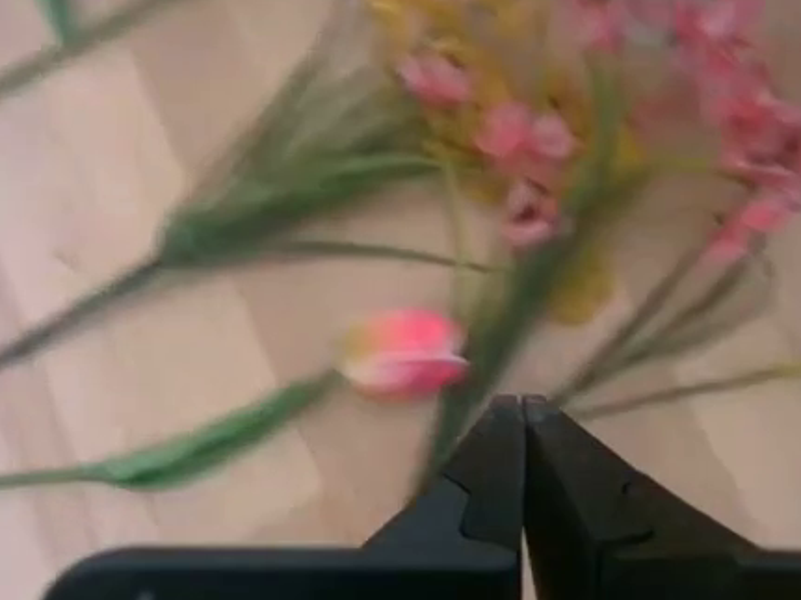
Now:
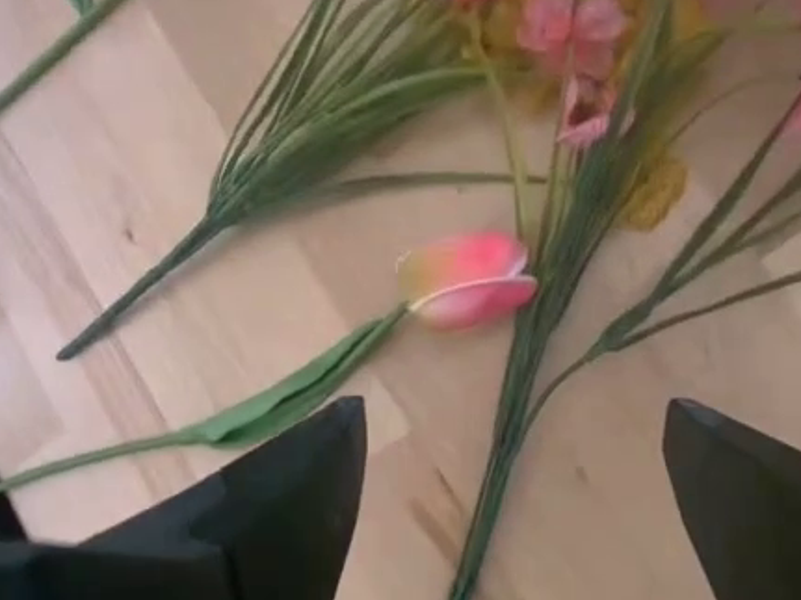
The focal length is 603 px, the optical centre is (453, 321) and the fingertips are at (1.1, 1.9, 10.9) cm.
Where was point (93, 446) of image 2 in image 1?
out of view
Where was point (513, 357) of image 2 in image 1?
[435, 431]
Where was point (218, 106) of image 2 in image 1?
[180, 149]
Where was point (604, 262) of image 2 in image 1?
[530, 351]
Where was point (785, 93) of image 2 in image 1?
[702, 225]
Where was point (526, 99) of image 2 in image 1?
[476, 193]
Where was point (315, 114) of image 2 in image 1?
[280, 176]
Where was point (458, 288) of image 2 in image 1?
[391, 361]
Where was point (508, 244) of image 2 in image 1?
[444, 324]
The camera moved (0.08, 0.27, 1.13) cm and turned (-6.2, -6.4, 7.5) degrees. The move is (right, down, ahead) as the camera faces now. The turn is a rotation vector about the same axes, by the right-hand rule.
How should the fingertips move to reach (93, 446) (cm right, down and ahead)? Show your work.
In image 1: out of view, so can't triangulate
Estimated depth ≈ 26.5 cm
Right of the camera ≈ -16.0 cm
Down from the camera ≈ 5.6 cm
Offset = (right, down, depth) − fingertips = (-16.0, 5.6, 26.5) − (1.1, 1.9, 10.9) = (-17.1, 3.7, 15.6) cm
Between the fingers? no
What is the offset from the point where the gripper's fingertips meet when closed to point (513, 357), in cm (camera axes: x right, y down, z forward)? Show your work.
In image 1: (435, 431)
Lens distortion: small
Without the rotation = (435, 431) rotated by (6.2, 6.4, -7.5) degrees = (512, 362)
Disparity in y = 362 − 357 = 5 px, too small to triangulate
Estimated depth ≈ 22.4 cm
Right of the camera = (x − centre x) × depth / focal length = (513 − 453) × 22.4 / 603 = 2.2 cm
Down from the camera = (y − centre y) × depth / focal length = (357 − 321) × 22.4 / 603 = 1.3 cm
Offset = (right, down, depth) − fingertips = (2.2, 1.3, 22.4) − (1.1, 1.9, 10.9) = (1.1, -0.6, 11.5) cm
Between the fingers? no
